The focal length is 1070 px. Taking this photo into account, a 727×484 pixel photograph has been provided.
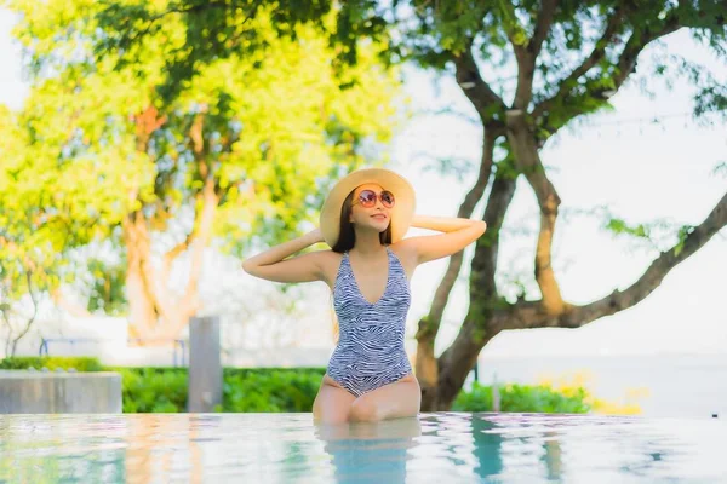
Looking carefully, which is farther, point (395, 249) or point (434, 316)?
point (434, 316)

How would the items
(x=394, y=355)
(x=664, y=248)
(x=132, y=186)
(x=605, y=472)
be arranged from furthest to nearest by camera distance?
(x=132, y=186) → (x=664, y=248) → (x=394, y=355) → (x=605, y=472)

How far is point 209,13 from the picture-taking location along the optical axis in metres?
11.1

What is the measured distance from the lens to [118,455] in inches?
144

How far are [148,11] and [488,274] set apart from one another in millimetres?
4858

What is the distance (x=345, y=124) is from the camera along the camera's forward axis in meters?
24.6

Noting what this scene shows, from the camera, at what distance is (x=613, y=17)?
1054cm

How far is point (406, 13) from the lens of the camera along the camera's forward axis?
11336 millimetres

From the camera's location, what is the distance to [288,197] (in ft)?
80.5

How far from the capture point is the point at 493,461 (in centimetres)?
329

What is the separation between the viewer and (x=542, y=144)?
443 inches

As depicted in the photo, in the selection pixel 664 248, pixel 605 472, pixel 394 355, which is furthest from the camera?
pixel 664 248

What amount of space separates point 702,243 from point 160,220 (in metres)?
17.5

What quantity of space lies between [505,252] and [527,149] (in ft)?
4.46

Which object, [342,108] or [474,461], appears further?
[342,108]

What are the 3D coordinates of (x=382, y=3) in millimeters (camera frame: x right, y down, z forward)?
(195, -2485, 11062)

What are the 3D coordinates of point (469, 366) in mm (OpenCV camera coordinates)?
(1158, 1356, 11633)

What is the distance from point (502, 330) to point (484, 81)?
2.67 metres

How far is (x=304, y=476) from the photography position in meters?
2.95

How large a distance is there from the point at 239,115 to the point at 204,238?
316 centimetres

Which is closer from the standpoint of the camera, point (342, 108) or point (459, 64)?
point (459, 64)

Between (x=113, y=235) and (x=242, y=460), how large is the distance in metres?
24.0

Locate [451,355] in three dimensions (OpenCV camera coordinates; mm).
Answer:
(955, 1232, 11586)
